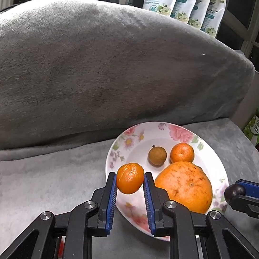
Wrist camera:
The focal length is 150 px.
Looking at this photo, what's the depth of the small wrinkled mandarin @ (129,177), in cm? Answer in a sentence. The small wrinkled mandarin @ (129,177) appears at a camera distance of 11.2 centimetres.
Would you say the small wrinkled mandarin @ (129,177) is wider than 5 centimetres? no
